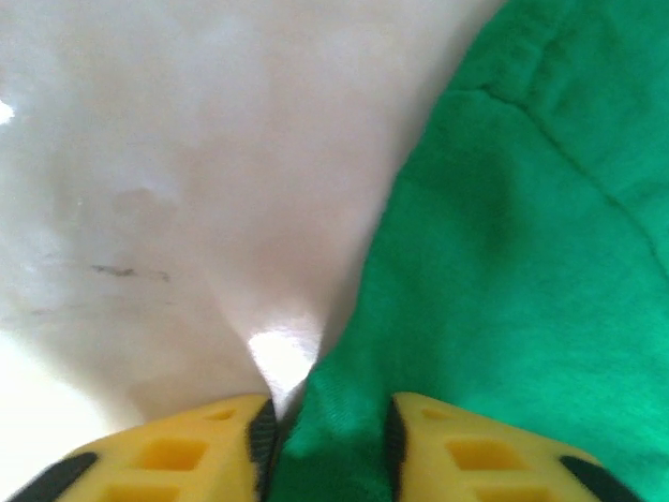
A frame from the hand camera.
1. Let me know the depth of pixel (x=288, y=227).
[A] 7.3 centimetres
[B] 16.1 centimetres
[A] 7.3 centimetres
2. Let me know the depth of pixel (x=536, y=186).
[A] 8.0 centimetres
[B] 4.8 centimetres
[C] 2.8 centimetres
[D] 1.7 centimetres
[A] 8.0 centimetres
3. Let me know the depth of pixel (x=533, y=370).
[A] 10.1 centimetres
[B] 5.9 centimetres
[A] 10.1 centimetres
